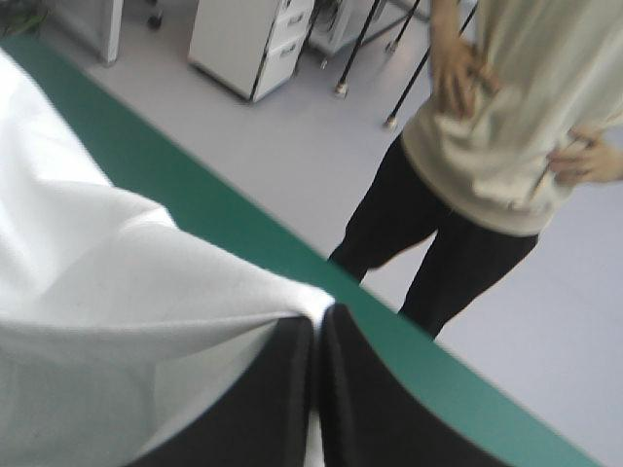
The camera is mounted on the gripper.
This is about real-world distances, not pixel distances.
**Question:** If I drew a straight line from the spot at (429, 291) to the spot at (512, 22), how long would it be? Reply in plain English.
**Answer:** distance from the spot at (429, 291) to the spot at (512, 22) is roughly 59.8 centimeters

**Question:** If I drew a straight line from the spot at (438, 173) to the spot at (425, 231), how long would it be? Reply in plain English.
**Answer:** distance from the spot at (438, 173) to the spot at (425, 231) is roughly 19.5 centimeters

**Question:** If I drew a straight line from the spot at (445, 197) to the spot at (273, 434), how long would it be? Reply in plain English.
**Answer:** distance from the spot at (445, 197) to the spot at (273, 434) is roughly 91.7 centimeters

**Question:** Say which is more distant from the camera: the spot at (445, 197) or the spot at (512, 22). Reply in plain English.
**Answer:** From the camera's viewpoint, the farther of the spot at (445, 197) and the spot at (512, 22) is the spot at (445, 197).

